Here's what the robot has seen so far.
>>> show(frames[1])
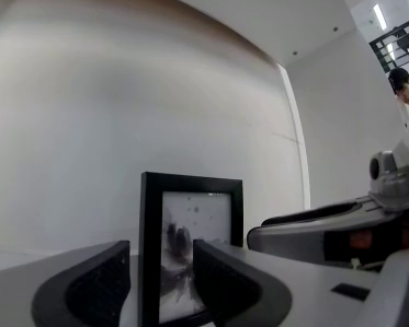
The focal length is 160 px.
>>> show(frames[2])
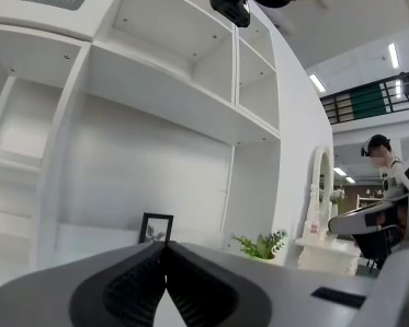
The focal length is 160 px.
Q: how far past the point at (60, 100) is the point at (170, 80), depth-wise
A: About 166 millimeters.
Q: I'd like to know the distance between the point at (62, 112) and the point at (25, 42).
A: About 205 millimeters.
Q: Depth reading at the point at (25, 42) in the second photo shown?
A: About 160 millimeters.
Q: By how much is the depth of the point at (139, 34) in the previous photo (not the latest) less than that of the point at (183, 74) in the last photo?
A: 422 millimeters.
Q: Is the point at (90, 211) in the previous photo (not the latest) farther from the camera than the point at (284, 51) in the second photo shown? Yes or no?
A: No.
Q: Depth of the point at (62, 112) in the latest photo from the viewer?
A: About 198 millimeters.
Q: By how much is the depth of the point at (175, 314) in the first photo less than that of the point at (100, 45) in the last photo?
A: 125 millimeters.
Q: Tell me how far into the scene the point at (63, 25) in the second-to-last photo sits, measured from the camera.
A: About 153 millimeters.
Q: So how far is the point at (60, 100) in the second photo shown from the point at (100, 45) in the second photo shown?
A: About 147 millimeters.
